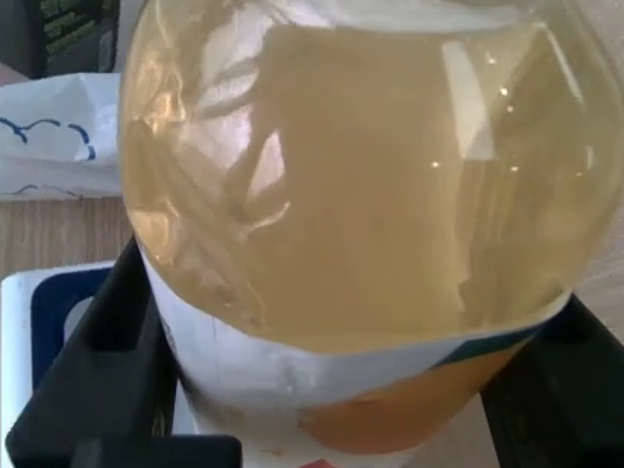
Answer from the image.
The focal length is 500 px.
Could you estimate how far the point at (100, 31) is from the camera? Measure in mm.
261

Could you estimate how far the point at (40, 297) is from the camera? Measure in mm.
190

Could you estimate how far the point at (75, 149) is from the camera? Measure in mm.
207

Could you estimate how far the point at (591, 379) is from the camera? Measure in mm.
78

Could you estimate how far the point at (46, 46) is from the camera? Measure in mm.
236

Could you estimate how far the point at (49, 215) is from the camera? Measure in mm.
242

